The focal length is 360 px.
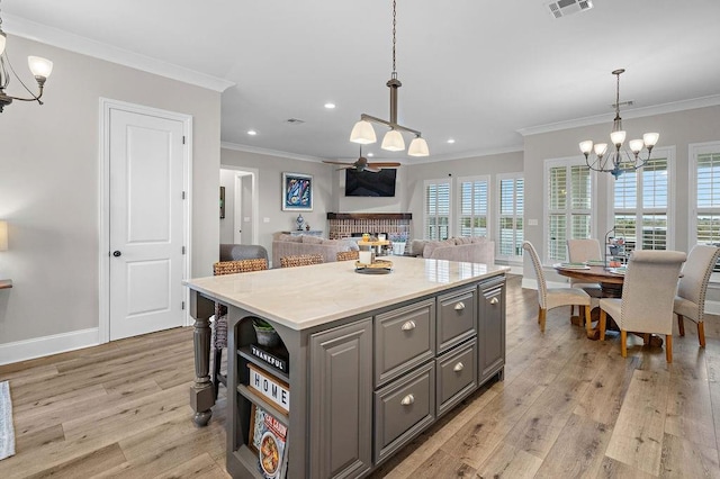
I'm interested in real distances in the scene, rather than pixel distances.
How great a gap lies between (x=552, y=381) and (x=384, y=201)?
7.20 m

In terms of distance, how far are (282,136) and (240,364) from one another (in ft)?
19.7

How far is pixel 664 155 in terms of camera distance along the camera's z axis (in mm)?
5023

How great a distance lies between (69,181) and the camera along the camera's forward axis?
325 cm

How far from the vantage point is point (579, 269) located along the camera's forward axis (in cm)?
382

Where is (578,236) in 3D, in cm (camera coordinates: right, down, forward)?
(359, -5, 585)

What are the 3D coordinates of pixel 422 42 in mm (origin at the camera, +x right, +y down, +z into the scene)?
(572, -1810, 3266)

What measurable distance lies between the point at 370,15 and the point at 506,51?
147 centimetres

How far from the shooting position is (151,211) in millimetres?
3727

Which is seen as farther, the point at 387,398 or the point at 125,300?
the point at 125,300

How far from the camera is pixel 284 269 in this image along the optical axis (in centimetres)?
263

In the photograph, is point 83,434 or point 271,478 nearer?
point 271,478

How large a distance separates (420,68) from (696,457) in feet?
12.3

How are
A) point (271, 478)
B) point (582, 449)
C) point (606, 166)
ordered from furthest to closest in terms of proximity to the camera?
point (606, 166), point (582, 449), point (271, 478)

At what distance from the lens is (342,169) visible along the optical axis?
8.73 m

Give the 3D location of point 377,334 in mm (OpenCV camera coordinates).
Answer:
(79, 428, 1604)

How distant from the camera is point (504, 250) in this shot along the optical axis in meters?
8.25

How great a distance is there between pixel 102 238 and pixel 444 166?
757 cm

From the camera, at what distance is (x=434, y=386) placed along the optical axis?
78.4 inches

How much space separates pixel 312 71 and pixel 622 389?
4071 millimetres

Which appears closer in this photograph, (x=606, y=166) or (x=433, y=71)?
(x=433, y=71)

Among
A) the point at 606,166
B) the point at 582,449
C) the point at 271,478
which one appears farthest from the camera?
the point at 606,166

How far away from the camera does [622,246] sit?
432 cm
